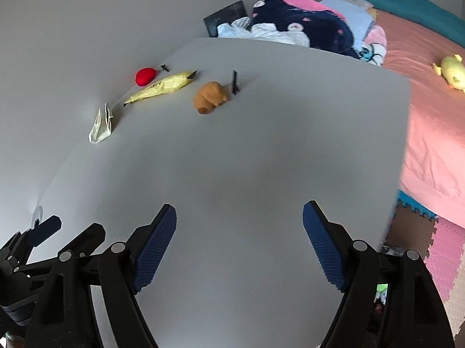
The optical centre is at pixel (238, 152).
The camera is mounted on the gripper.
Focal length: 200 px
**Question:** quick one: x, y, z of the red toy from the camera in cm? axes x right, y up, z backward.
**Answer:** (-19.4, 16.0, -36.6)

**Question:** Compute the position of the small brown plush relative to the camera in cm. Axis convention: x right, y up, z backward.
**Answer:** (-3.6, 7.4, -25.2)

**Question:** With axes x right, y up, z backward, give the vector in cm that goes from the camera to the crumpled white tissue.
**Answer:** (-25.5, 4.7, -31.2)

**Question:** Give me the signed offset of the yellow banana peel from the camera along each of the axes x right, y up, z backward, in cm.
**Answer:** (-13.3, 11.5, -31.8)

